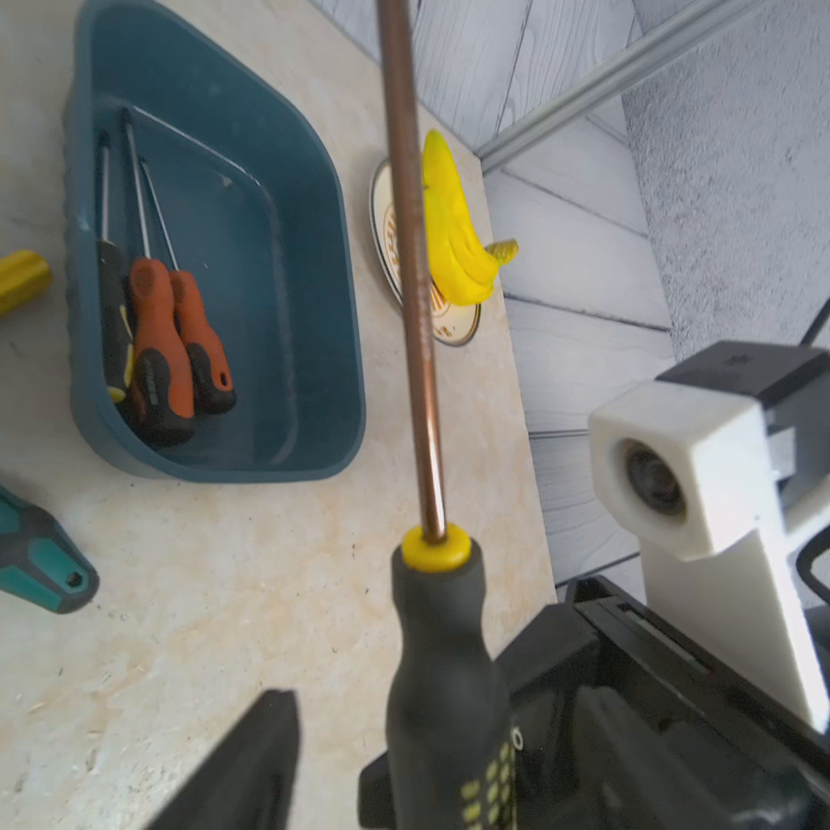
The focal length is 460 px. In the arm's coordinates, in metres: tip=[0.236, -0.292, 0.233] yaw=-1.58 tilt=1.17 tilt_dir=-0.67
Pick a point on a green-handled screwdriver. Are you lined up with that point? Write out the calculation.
Green-handled screwdriver: pixel (9, 543)
Going straight down, the gripper lands at: (423, 701)
Error right in the picture ≈ -0.026 m
Error up in the picture ≈ 0.042 m
Picture right, in the arm's axes = (cos(yaw), sin(yaw)) = (cos(-1.58), sin(-1.58)) = (-0.009, -1.000)
Picture up, in the arm's axes = (-sin(yaw), cos(yaw)) = (1.000, -0.009)
Move = error right × picture right + error up × picture up = -0.026 × (-0.009, -1.000) + 0.042 × (1.000, -0.009) = (0.042, 0.026) m
Goal = tip + move = (0.236, -0.292) + (0.042, 0.026) = (0.278, -0.266) m
Length of the move = √(0.042² + 0.026²) = 0.049 m
Lined up (within 0.02 m)? 0.049 ≥ 0.02, so no
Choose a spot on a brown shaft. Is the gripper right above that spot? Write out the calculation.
Brown shaft: pixel (410, 185)
Going straight down, the gripper lands at: (423, 701)
Error right in the picture ≈ -0.048 m
Error up in the picture ≈ 0.067 m
Picture right, in the arm's axes = (cos(yaw), sin(yaw)) = (cos(-1.58), sin(-1.58)) = (-0.009, -1.000)
Picture up, in the arm's axes = (-sin(yaw), cos(yaw)) = (1.000, -0.009)
Move = error right × picture right + error up × picture up = -0.048 × (-0.009, -1.000) + 0.067 × (1.000, -0.009) = (0.067, 0.047) m
Goal = tip + move = (0.236, -0.292) + (0.067, 0.047) = (0.303, -0.245) m
Length of the move = √(0.067² + 0.047²) = 0.082 m
Lined up (within 0.02 m)? 0.082 ≥ 0.02, so no
